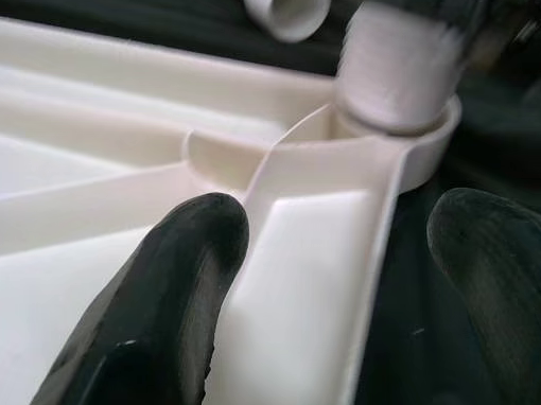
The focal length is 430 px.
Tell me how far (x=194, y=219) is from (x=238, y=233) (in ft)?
0.05

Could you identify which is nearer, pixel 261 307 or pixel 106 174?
pixel 261 307

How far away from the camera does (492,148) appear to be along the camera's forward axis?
0.678 feet

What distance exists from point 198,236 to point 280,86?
168mm

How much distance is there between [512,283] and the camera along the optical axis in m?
0.07

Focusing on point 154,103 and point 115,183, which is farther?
point 154,103

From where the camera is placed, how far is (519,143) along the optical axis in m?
0.21

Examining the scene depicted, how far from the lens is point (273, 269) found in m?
0.16

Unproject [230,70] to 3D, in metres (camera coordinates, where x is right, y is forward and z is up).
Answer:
(-0.022, 0.238, 0.073)

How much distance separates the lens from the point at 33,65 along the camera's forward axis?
266 mm

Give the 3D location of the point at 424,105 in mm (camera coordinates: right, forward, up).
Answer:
(64, 173, 40)

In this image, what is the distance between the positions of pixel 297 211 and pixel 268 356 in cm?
6.3

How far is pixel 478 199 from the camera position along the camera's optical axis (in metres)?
0.09

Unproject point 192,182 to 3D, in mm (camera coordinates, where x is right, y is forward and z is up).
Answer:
(-33, 188, 8)

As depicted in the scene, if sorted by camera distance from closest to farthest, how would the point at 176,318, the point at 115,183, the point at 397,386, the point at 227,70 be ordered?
the point at 176,318, the point at 397,386, the point at 115,183, the point at 227,70

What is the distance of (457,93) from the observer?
23.6cm

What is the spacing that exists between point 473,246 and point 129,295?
2.44 inches

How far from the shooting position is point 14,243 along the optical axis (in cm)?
17.3

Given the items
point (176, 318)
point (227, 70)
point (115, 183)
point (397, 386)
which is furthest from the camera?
point (227, 70)

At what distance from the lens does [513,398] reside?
6.8 cm

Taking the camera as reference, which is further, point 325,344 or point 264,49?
point 264,49

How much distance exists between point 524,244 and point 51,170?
0.20 m
